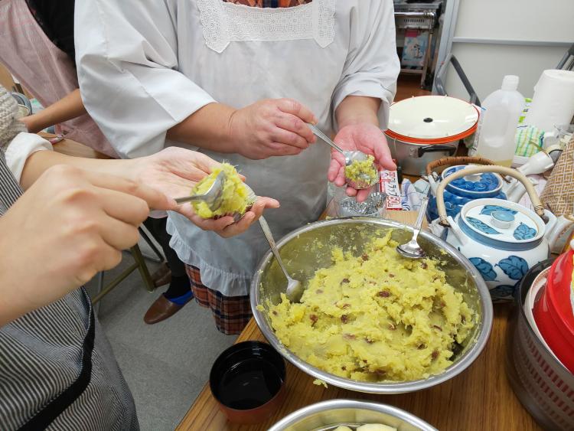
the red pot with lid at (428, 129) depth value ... 1.005 m.
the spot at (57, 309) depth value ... 0.521 m.
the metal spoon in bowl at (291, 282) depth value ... 0.691 m.
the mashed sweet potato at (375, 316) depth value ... 0.605 m.
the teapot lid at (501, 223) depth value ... 0.623 m.
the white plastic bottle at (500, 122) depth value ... 0.948 m.
